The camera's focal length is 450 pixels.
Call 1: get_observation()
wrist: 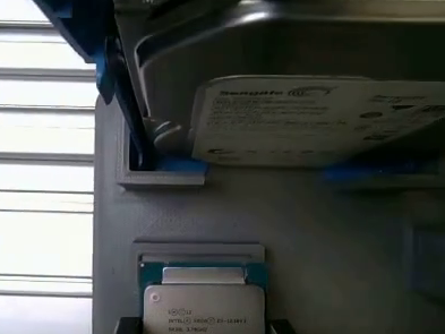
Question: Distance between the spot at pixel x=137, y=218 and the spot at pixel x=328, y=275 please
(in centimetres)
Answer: 8.7 cm.

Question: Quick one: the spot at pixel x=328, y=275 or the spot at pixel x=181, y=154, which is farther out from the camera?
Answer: The spot at pixel x=328, y=275.

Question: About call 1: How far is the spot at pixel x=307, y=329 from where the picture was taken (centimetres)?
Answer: 19.5 cm.

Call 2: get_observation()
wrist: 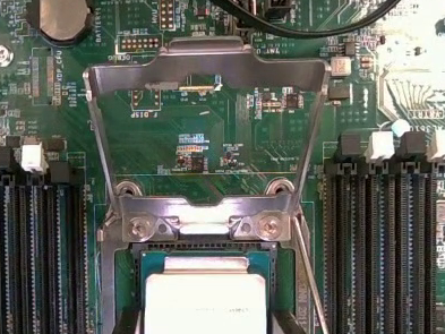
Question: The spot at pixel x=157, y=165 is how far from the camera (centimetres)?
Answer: 16.5 cm.

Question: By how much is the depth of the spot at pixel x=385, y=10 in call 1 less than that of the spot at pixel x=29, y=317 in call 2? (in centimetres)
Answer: 9.6 cm.

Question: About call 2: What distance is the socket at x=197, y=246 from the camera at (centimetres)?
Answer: 16.0 cm.

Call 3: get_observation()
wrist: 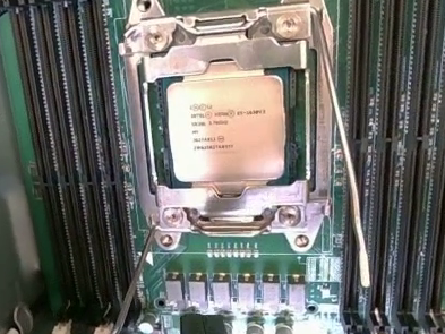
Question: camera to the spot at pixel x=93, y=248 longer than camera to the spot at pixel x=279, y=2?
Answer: Yep.

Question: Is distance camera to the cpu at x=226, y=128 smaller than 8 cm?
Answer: Nope.

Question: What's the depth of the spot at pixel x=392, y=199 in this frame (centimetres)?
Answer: 17.6 cm.

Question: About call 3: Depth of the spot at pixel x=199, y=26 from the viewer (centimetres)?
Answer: 16.3 cm.

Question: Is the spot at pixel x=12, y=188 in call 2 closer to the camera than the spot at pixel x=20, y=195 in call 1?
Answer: Yep.

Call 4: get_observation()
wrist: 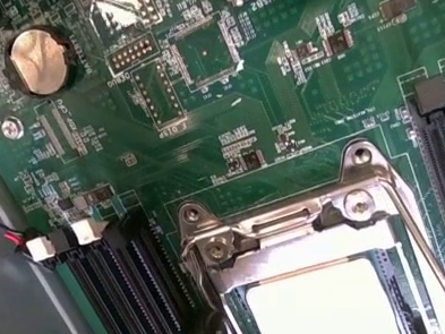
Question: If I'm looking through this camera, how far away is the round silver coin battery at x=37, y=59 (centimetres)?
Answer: 13.8 cm.

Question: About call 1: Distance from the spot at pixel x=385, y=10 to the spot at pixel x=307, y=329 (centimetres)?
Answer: 16.3 cm.

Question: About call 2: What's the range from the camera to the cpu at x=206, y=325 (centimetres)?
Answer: 15.4 cm.

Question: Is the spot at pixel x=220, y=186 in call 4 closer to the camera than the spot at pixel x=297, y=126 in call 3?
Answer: Yep.

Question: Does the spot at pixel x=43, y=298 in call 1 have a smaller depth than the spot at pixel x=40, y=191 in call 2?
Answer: Nope.

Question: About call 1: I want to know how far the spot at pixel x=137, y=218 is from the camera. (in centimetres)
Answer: 19.1 cm.

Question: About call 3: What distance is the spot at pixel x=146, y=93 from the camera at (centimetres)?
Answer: 17.2 cm.

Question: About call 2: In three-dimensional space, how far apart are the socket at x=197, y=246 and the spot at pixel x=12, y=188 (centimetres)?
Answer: 7.2 cm.

